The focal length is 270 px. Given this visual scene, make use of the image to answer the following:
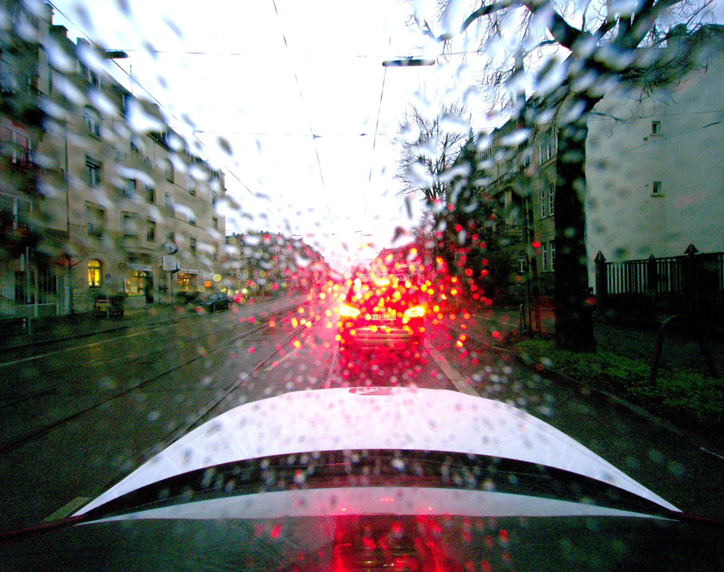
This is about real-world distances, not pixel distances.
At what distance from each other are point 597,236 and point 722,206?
554 cm

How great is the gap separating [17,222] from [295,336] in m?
18.2

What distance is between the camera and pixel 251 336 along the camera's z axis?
28.2 ft

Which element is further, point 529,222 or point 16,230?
point 16,230

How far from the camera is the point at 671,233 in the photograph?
17253 mm

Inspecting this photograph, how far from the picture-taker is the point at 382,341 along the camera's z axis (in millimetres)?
5195

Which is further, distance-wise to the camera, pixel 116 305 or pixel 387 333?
pixel 116 305

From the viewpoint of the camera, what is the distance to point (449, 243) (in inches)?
759

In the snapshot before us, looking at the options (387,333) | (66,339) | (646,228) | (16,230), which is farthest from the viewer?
(646,228)

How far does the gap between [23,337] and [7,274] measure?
7.76 metres

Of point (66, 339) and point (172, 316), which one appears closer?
point (66, 339)

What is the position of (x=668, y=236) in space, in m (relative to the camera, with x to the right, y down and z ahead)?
(19.31, -3.06, 17.37)

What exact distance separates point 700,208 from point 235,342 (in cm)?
2526

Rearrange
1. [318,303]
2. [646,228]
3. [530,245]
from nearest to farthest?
[530,245]
[646,228]
[318,303]

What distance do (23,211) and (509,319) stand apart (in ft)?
85.1

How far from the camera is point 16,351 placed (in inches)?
328

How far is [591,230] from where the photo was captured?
674 inches

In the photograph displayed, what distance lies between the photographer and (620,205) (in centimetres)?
1724

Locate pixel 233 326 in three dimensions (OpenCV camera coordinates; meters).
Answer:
(-5.52, 1.71, 11.24)

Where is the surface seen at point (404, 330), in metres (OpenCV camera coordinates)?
(0.71, 0.87, 5.22)

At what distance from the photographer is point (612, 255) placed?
17197 millimetres

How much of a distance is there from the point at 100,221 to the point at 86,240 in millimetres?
2047

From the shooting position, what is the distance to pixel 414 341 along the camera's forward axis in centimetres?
526
